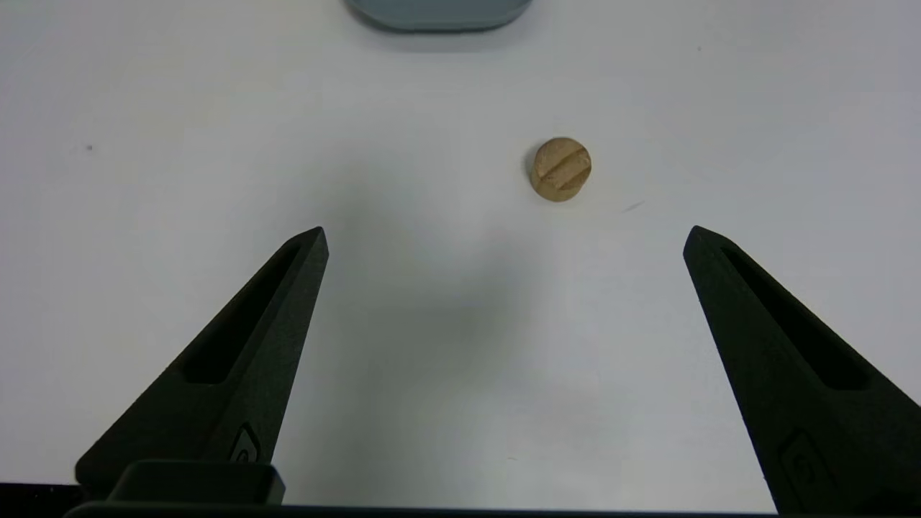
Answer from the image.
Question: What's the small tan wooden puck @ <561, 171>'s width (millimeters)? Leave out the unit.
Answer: 31

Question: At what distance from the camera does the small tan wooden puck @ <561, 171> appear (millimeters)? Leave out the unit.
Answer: 255

